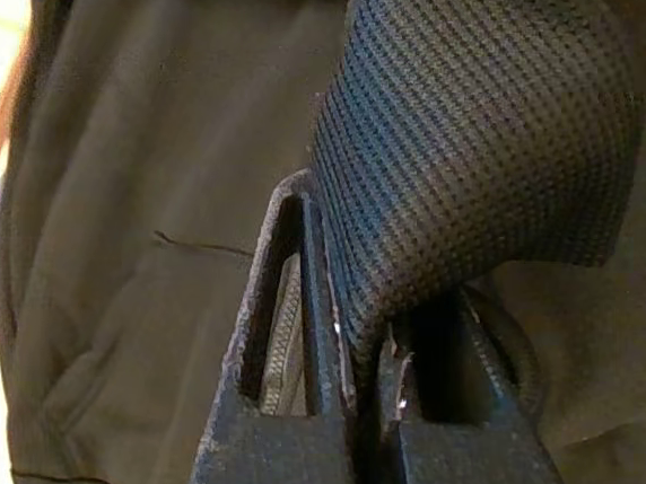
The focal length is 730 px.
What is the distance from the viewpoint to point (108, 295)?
41.5 cm

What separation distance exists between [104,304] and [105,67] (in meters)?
0.138

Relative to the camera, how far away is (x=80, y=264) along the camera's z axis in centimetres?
42.0

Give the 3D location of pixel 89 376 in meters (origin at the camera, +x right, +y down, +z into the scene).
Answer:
(-0.138, 0.079, 0.422)

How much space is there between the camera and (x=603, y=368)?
26.7 cm

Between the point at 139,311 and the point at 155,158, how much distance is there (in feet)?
0.277

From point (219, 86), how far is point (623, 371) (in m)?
0.234

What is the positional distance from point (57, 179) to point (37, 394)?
0.442 feet

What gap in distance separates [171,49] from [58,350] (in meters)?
0.193

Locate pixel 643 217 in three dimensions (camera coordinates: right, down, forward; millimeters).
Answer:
(111, -9, 260)

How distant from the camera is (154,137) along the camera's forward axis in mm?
393

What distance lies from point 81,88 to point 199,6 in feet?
0.295

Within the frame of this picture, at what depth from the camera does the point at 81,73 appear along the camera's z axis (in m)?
0.416

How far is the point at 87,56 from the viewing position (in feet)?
1.361

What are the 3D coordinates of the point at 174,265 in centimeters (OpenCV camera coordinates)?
(-7.8, 1.2, 37.5)

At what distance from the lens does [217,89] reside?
377 millimetres

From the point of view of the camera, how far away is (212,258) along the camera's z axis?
1.176 feet

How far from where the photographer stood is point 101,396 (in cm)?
41.5
